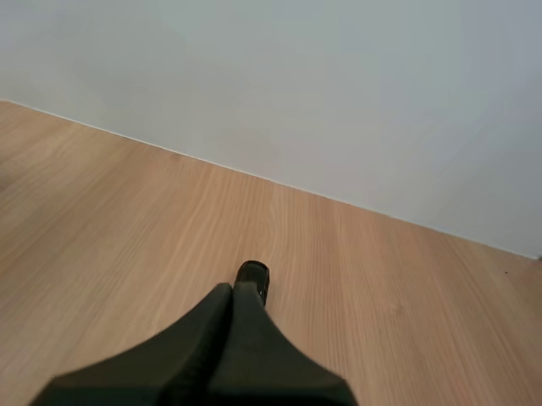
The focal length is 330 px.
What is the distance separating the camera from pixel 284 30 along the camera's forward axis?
330 millimetres

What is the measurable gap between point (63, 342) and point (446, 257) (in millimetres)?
412

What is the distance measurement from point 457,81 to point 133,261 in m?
0.367

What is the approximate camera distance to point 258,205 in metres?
0.389

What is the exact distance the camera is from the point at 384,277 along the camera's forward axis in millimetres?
350

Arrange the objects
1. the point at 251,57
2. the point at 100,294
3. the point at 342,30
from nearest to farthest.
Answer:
the point at 100,294, the point at 342,30, the point at 251,57

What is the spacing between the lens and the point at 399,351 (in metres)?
0.278

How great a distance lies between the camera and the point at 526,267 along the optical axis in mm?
452

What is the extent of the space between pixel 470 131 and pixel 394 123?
3.50 inches

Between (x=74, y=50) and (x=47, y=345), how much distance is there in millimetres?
317

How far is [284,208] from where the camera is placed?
1.312 feet

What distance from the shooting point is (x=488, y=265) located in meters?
0.429

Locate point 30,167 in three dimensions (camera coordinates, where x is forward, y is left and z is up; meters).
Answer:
(0.326, 0.244, 0.039)

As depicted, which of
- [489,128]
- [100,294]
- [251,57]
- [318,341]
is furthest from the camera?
[489,128]

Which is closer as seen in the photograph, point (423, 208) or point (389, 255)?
point (389, 255)

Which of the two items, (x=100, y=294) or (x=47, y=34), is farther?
(x=47, y=34)

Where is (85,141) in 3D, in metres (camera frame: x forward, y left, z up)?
(0.390, 0.225, 0.078)

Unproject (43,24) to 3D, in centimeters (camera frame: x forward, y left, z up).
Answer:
(34.8, 24.5, 19.5)

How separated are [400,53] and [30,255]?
381 millimetres

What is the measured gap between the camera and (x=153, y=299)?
250mm

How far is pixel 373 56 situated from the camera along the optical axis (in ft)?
1.105

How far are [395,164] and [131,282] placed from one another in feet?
1.069

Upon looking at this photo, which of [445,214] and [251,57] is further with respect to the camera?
[445,214]
